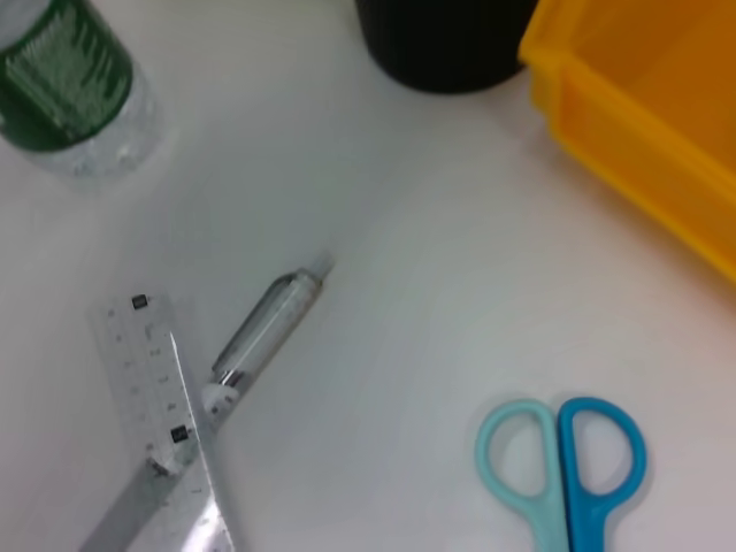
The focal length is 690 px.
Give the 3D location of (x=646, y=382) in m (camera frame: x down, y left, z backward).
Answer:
(0.034, -0.089, -0.230)

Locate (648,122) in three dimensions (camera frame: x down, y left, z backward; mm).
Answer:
(-44, -77, -199)

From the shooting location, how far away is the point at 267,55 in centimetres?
30.1

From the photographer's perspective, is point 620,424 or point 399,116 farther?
point 399,116

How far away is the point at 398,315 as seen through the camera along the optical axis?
25.0 cm

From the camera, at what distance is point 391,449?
234 millimetres

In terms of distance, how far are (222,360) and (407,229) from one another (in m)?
0.083

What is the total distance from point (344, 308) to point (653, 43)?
0.489 ft

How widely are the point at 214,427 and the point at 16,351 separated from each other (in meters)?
0.086

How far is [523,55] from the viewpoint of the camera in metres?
0.217

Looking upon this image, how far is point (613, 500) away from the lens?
215mm

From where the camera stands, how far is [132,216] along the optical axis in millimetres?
281

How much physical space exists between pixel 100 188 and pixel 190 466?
0.124m

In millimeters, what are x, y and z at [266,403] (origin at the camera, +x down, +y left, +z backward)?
(44, 39, -245)

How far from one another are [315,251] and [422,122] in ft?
0.224

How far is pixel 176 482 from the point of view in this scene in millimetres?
234

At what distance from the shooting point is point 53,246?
0.281 m

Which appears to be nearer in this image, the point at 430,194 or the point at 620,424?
the point at 620,424

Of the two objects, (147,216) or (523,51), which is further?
(147,216)

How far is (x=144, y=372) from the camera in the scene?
24.6cm

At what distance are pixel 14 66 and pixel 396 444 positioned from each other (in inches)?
6.81
